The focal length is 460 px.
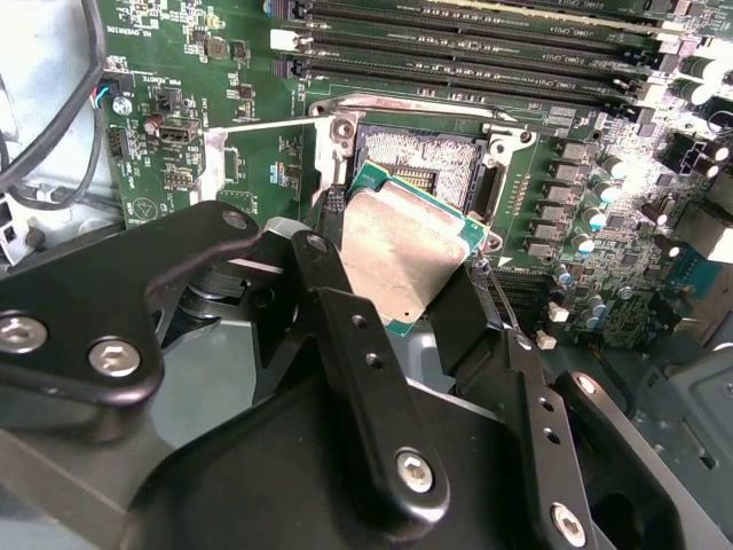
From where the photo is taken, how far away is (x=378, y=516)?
0.06 metres

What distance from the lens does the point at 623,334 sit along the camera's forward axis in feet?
0.88

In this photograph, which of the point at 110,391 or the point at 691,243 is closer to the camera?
the point at 110,391

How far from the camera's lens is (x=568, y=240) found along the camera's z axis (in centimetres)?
23.4

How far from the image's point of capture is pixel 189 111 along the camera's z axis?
200 millimetres

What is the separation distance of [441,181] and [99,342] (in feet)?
0.58

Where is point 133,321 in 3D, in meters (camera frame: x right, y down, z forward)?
(-0.037, 0.008, 0.072)

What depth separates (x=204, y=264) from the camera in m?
0.10

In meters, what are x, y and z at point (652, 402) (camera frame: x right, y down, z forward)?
(0.147, 0.067, 0.230)

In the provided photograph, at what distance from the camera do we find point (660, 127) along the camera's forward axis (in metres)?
0.20

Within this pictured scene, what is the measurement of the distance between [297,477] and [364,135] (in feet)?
0.54

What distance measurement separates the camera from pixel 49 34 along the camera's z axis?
19.2 cm

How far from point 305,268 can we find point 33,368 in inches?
2.31

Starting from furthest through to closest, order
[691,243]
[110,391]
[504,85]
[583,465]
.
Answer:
[691,243] → [504,85] → [583,465] → [110,391]

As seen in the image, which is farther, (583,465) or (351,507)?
(583,465)

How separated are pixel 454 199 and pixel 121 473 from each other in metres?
0.19

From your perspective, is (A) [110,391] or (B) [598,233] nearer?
(A) [110,391]

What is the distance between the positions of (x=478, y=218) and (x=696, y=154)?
98 millimetres

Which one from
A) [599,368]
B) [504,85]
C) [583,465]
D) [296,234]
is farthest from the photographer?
[599,368]

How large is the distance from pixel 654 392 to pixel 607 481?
0.545 feet

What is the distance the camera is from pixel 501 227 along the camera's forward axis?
23.0 centimetres

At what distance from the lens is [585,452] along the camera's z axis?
102mm

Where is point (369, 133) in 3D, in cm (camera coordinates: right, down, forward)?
(0.2, -6.1, 20.1)
